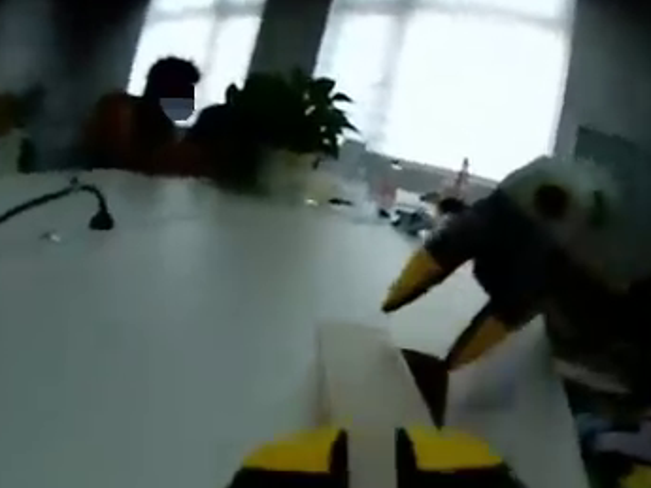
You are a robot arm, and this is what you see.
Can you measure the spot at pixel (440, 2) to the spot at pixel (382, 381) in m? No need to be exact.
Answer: around 2.8 meters
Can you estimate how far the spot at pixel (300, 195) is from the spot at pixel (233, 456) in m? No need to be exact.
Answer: around 0.9 meters
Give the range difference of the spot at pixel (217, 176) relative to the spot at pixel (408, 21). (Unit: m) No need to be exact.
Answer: around -1.1 meters
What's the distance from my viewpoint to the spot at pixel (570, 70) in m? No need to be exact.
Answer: around 1.9 meters
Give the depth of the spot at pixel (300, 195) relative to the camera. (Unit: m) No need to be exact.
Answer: around 1.0 meters
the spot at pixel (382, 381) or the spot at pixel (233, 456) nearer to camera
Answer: the spot at pixel (233, 456)
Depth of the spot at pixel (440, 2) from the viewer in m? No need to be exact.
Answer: around 2.3 meters
